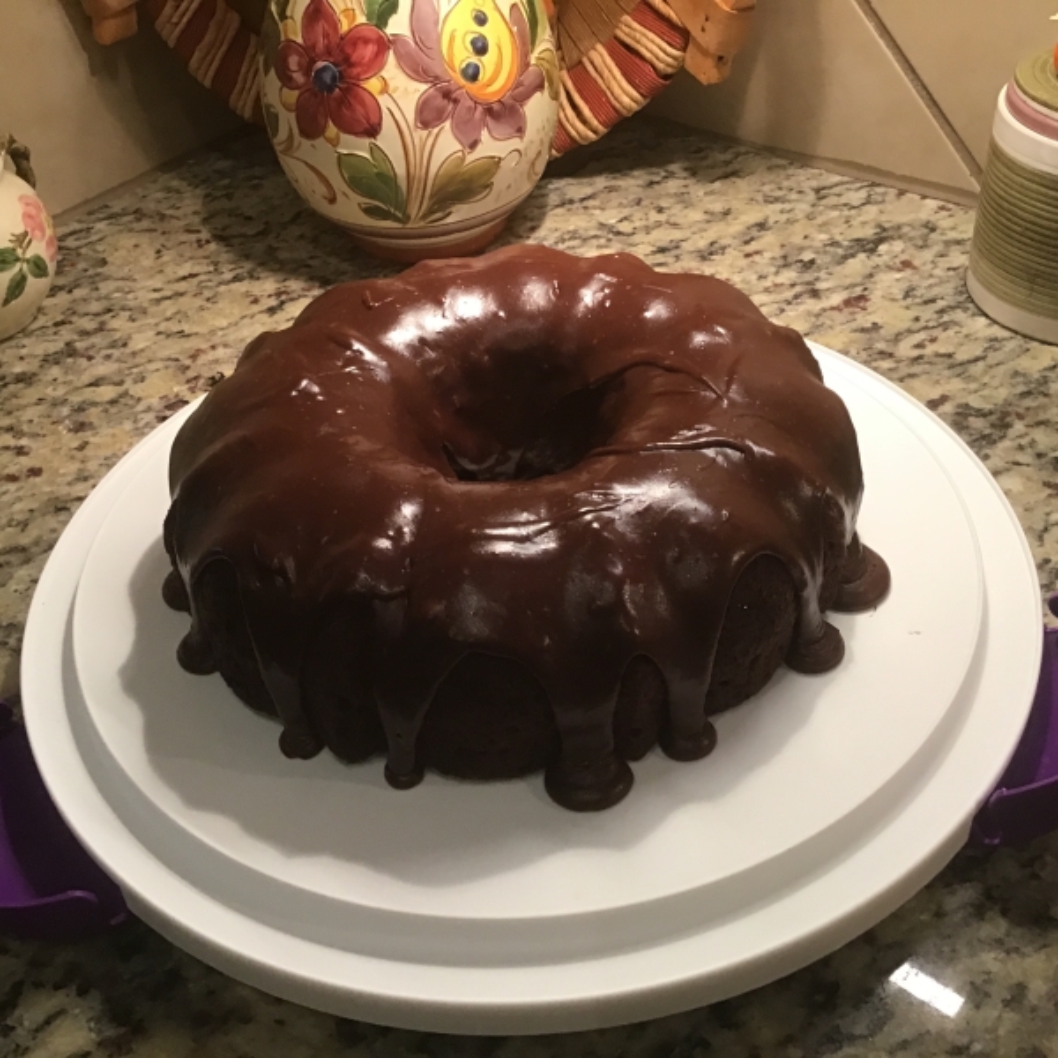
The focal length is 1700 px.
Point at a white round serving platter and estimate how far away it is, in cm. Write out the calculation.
Location: (602, 970)
Edge pixels: (108, 864), (1004, 759)
Size in pixels = sqrt((1004 - 108)^2 + (864 - 759)^2) = 902 px
Actual size ≈ 29.2 cm
Distance from the camera = focal length * actual size / size in pixels = 1700 * 29.2 / 902 = 55.0 cm
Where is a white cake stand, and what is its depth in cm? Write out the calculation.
Location: (510, 850)
Edge pixels: (80, 829), (1018, 730)
Size in pixels = sqrt((1018 - 80)^2 + (829 - 730)^2) = 943 px
Actual size ≈ 31.6 cm
Distance from the camera = focal length * actual size / size in pixels = 1700 * 31.6 / 943 = 57.0 cm
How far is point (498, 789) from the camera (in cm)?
58.3
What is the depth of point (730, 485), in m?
0.57
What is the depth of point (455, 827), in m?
0.57
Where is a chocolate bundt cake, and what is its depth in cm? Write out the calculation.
Location: (519, 517)
Edge pixels: (170, 549), (857, 491)
Size in pixels = sqrt((857 - 170)^2 + (549 - 491)^2) = 689 px
Actual size ≈ 23.5 cm
Distance from the camera = focal length * actual size / size in pixels = 1700 * 23.5 / 689 = 58.0 cm
